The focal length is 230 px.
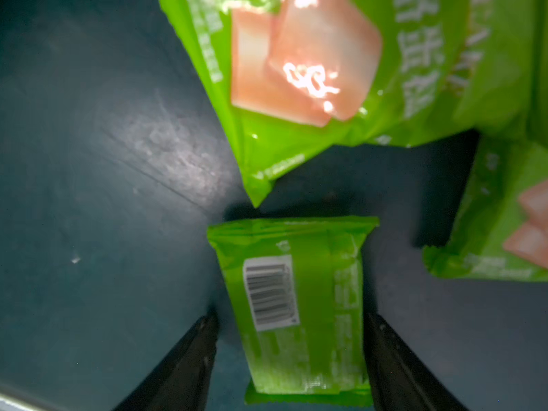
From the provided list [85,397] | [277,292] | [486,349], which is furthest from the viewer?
[85,397]

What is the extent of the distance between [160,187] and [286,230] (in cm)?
4.8

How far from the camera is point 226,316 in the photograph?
0.103m

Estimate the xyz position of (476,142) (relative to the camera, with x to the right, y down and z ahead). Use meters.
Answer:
(0.064, -0.018, 0.069)

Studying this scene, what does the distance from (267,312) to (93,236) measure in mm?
73

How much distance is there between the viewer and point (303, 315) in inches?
2.92

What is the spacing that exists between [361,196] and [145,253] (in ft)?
0.281

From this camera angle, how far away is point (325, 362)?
0.262 feet

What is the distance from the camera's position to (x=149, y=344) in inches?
4.45

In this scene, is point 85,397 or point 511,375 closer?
point 511,375

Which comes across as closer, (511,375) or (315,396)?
(315,396)

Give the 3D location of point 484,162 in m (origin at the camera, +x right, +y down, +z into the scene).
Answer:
(0.061, -0.012, 0.064)

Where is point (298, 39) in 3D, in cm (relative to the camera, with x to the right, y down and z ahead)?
(0.5, -3.3, 4.8)

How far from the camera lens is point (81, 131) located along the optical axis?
0.076m

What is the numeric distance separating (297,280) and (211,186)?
4.1cm

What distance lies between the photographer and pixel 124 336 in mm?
112

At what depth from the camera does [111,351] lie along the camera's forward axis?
0.380 feet

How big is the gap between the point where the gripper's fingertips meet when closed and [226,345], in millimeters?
32

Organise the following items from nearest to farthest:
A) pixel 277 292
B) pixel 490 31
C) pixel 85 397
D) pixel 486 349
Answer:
pixel 490 31 → pixel 277 292 → pixel 486 349 → pixel 85 397

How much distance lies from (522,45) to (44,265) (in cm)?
16.6

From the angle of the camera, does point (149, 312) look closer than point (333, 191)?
No

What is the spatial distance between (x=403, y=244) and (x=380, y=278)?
0.016 m

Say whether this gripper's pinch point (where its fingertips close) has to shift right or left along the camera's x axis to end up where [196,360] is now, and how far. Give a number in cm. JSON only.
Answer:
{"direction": "left", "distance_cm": 3.2}

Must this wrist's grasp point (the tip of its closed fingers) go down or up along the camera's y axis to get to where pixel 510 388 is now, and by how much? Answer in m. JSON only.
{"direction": "down", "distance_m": 0.034}

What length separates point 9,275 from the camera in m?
0.103

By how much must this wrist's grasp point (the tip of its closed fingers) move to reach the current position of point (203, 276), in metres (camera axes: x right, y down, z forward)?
(-0.033, -0.022, 0.000)

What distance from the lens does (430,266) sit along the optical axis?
3.08 inches
